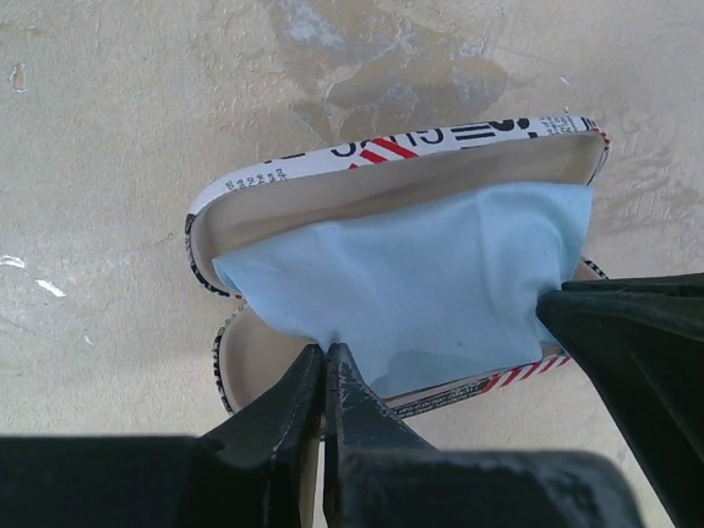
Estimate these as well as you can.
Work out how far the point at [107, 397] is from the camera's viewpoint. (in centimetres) approx. 18.0 centimetres
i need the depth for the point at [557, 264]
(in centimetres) approx. 16.5 centimetres
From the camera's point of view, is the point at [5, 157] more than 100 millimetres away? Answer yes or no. yes
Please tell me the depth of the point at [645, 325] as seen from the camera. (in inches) approx. 4.8 inches
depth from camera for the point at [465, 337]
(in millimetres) approx. 167 millimetres
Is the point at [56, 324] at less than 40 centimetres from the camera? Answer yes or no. yes
